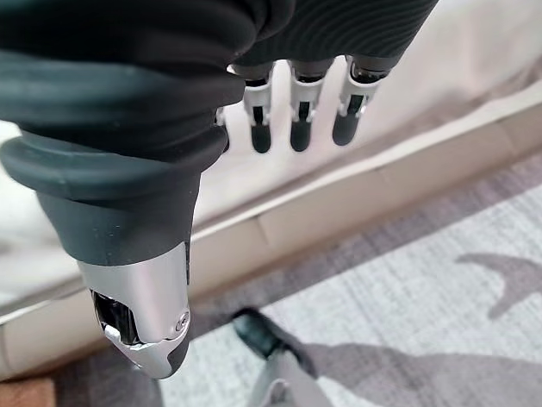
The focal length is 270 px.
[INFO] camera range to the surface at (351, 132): 167 millimetres
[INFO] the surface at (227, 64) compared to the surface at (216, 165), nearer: the surface at (227, 64)
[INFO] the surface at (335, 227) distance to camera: 438 millimetres
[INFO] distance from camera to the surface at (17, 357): 359 millimetres
